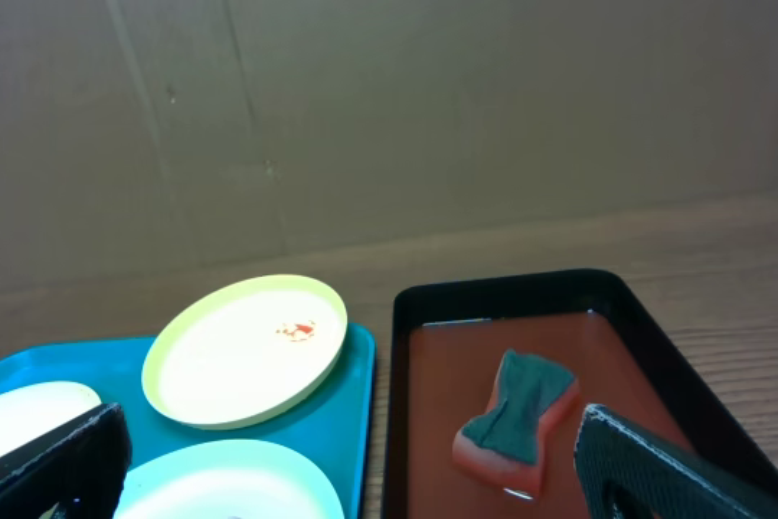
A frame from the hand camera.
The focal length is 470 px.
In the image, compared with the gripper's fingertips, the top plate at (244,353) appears higher.
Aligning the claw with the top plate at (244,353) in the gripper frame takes 10.0 cm to the left and 19.0 cm down.
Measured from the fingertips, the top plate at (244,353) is 35.7 cm away.
